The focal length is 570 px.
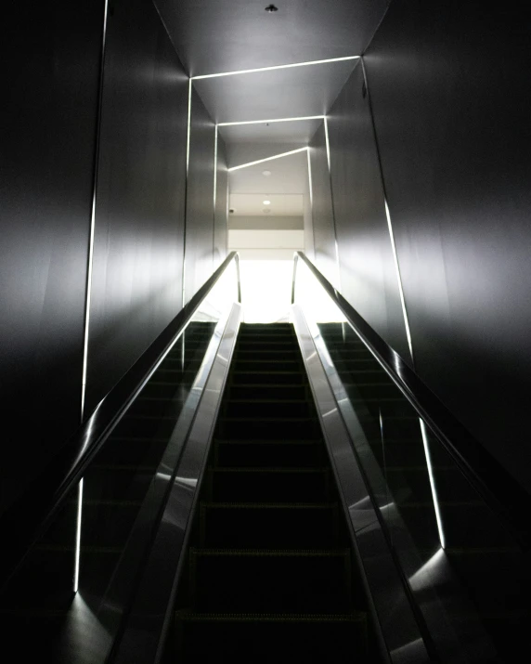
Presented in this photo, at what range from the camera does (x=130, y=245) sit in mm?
4285

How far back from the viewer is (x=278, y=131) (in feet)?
28.5

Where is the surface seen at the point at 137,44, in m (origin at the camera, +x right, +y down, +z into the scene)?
(-1.05, -2.36, 4.65)

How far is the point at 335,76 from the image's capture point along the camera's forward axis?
677 centimetres

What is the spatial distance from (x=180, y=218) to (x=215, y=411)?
2.60 metres

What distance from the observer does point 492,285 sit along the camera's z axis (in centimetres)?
311

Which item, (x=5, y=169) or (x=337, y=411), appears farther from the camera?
(x=337, y=411)

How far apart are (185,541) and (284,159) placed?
805cm

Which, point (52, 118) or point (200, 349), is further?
point (200, 349)

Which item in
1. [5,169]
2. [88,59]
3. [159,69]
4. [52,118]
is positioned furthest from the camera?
[159,69]

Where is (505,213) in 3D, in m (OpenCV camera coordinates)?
(1.25, -0.62, 2.94)

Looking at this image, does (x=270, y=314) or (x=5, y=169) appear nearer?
(x=5, y=169)

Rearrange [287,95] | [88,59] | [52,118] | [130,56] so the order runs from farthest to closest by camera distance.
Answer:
[287,95], [130,56], [88,59], [52,118]

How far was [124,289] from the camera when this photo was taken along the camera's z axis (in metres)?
4.14

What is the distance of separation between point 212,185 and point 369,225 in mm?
3237

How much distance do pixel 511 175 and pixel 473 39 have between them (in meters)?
1.03

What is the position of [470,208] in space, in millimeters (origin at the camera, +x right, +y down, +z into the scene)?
(1217, -734, 3363)

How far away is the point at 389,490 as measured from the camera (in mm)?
2807

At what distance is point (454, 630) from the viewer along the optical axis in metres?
1.91

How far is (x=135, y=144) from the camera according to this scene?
4.44 m

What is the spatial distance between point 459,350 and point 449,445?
1695 mm

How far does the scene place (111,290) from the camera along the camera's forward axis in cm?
385

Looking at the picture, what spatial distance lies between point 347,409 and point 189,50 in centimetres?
436
